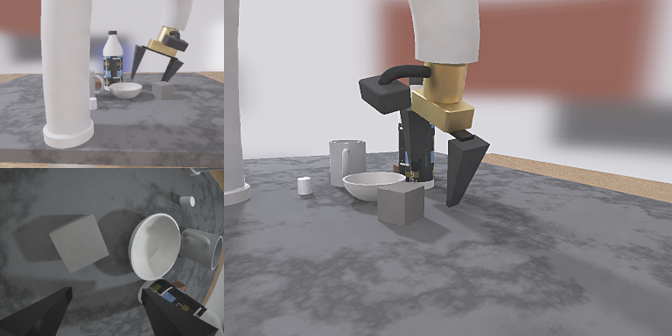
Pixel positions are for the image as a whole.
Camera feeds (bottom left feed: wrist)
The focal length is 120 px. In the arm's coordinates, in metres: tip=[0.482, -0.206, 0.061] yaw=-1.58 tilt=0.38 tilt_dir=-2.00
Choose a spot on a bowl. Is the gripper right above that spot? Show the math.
Bowl: pixel (154, 246)
Going straight down, the gripper lands at: (101, 284)
Gap right in the picture ≈ 0.094 m
Gap up in the picture ≈ 0.057 m
Picture right, in the arm's axes = (cos(yaw), sin(yaw)) = (cos(-1.58), sin(-1.58)) = (-0.009, -1.000)
Picture up, in the arm's axes = (-sin(yaw), cos(yaw)) = (1.000, -0.009)
Move = gap right × picture right + gap up × picture up = 0.094 × (-0.009, -1.000) + 0.057 × (1.000, -0.009) = (0.056, -0.095) m
Target = tip + move = (0.482, -0.206) + (0.056, -0.095) = (0.538, -0.301) m
Distance to move = √(0.056² + (-0.095)²) = 0.110 m
Lined up (within 0.02 m)? 0.110 ≥ 0.02, so no
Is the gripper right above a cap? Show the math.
Cap: pixel (187, 201)
Going straight down, the gripper lands at: (101, 284)
Gap right in the picture ≈ 0.163 m
Gap up in the picture ≈ 0.148 m
Picture right, in the arm's axes = (cos(yaw), sin(yaw)) = (cos(-1.58), sin(-1.58)) = (-0.009, -1.000)
Picture up, in the arm's axes = (-sin(yaw), cos(yaw)) = (1.000, -0.009)
Move = gap right × picture right + gap up × picture up = 0.163 × (-0.009, -1.000) + 0.148 × (1.000, -0.009) = (0.147, -0.164) m
Target = tip + move = (0.482, -0.206) + (0.147, -0.164) = (0.629, -0.370) m
Distance to move = √(0.147² + (-0.164)²) = 0.220 m
Lined up (within 0.02 m)? 0.220 ≥ 0.02, so no
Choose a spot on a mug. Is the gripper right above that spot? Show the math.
Mug: pixel (200, 249)
Going straight down, the gripper lands at: (101, 284)
Gap right in the picture ≈ 0.172 m
Gap up in the picture ≈ 0.062 m
Picture right, in the arm's axes = (cos(yaw), sin(yaw)) = (cos(-1.58), sin(-1.58)) = (-0.009, -1.000)
Picture up, in the arm's axes = (-sin(yaw), cos(yaw)) = (1.000, -0.009)
Move = gap right × picture right + gap up × picture up = 0.172 × (-0.009, -1.000) + 0.062 × (1.000, -0.009) = (0.060, -0.173) m
Target = tip + move = (0.482, -0.206) + (0.060, -0.173) = (0.542, -0.379) m
Distance to move = √(0.060² + (-0.173)²) = 0.183 m
Lined up (within 0.02 m)? 0.183 ≥ 0.02, so no
